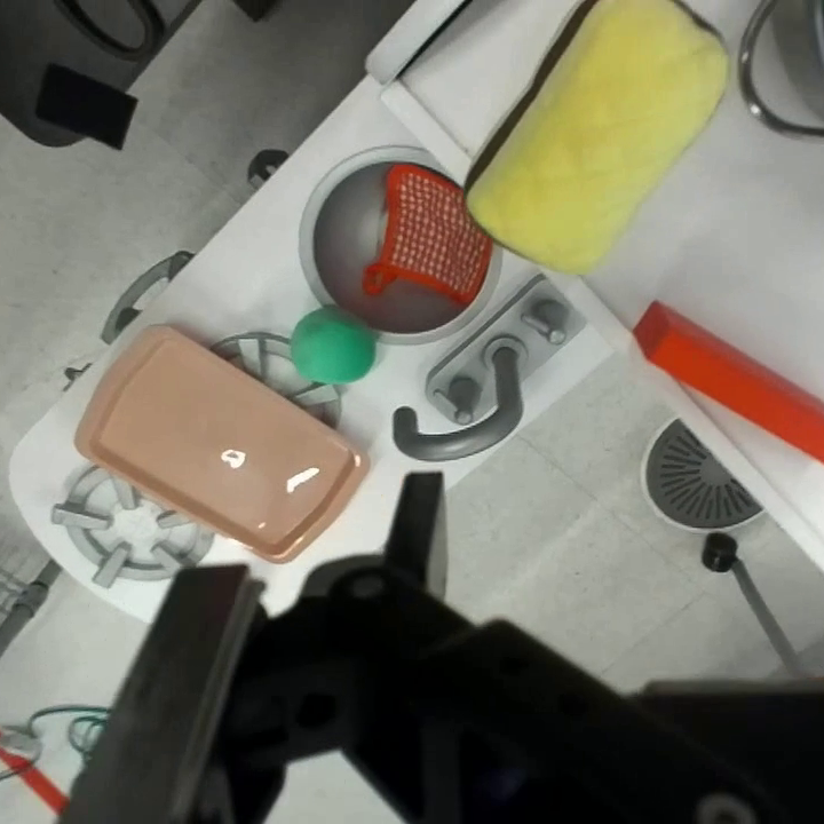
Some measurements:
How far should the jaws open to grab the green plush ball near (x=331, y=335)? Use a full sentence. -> The green plush ball near (x=331, y=335) is roughly 6.5 centimeters across.
